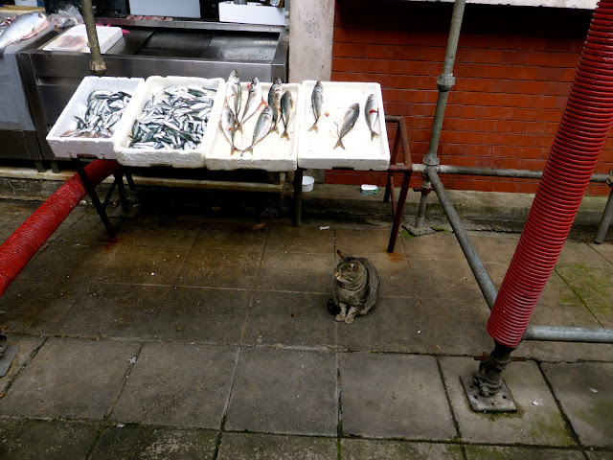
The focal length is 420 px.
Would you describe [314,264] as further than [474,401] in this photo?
Yes

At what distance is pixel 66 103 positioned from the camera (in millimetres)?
5203

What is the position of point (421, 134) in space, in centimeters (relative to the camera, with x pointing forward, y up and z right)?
(553, 125, 152)

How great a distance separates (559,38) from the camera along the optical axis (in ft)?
16.1

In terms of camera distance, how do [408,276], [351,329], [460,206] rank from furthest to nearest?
[460,206]
[408,276]
[351,329]

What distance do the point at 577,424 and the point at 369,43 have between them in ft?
14.1

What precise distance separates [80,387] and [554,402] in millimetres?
3524

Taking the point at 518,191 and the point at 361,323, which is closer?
the point at 361,323

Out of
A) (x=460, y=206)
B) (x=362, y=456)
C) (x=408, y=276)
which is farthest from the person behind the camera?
(x=460, y=206)

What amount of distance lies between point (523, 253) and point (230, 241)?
326cm

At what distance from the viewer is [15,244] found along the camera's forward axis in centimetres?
345

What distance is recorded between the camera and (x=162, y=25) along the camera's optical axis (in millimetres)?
6008

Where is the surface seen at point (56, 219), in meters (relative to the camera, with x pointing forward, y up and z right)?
(3.95, 0.09, -2.34)

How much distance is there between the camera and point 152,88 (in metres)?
4.62

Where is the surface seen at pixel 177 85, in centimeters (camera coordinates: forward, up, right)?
(470, 161, -144)

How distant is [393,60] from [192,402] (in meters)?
4.31

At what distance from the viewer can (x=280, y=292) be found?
4164 millimetres

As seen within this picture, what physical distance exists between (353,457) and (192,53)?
193 inches

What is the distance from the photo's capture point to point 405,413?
3023mm

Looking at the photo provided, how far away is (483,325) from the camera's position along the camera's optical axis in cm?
385

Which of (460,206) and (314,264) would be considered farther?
(460,206)

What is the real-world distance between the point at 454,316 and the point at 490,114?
9.38 feet

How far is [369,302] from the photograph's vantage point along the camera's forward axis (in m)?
3.84
